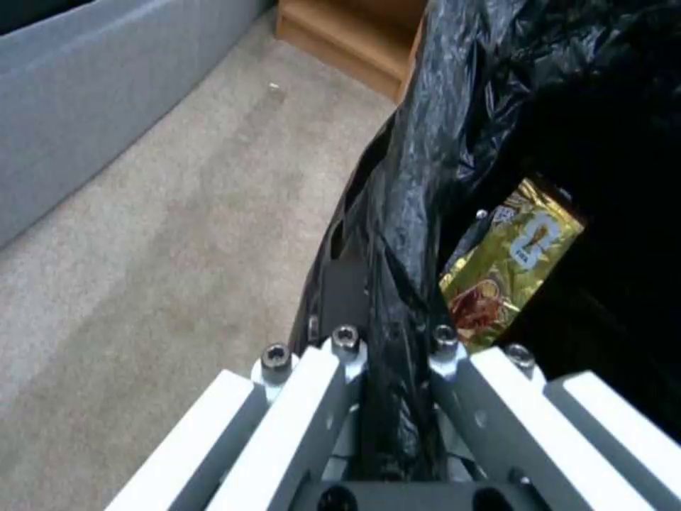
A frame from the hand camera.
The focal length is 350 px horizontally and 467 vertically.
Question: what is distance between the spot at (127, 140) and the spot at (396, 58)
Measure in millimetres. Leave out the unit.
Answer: 727

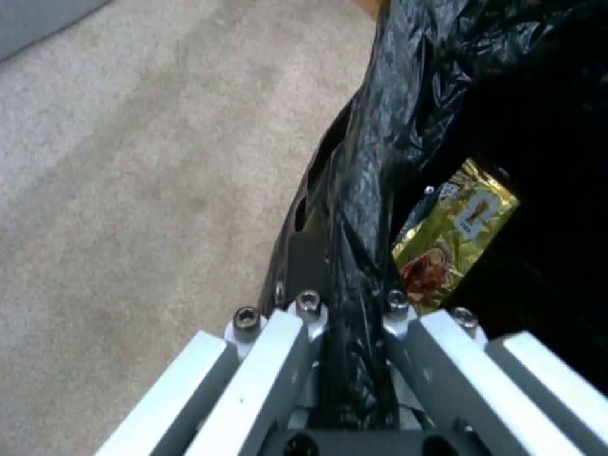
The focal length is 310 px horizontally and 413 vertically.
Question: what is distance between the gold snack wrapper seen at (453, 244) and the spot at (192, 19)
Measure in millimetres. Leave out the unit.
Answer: 601

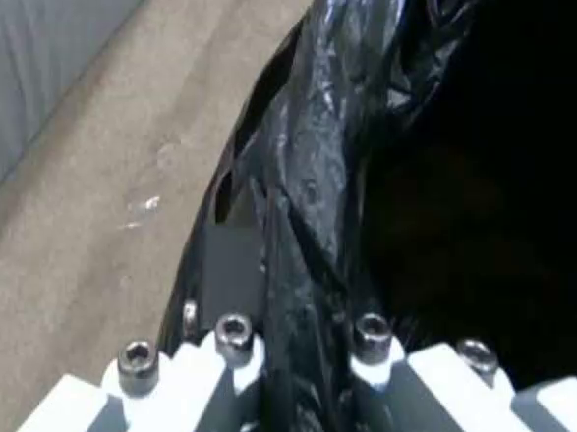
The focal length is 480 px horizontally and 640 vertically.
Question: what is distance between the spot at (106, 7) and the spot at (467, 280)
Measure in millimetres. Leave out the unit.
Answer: 647

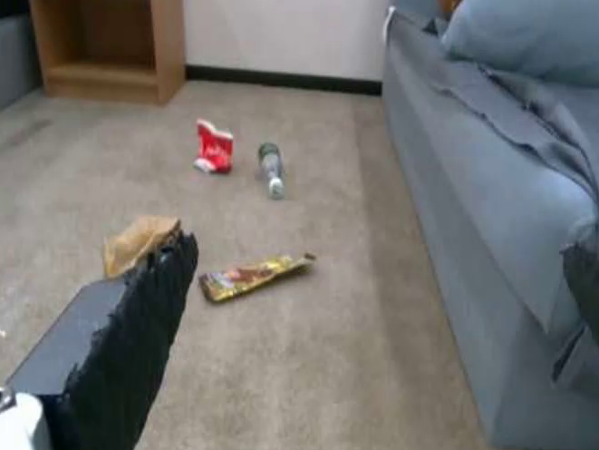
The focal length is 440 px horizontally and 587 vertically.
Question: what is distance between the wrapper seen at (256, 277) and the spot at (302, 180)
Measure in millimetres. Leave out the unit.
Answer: 409

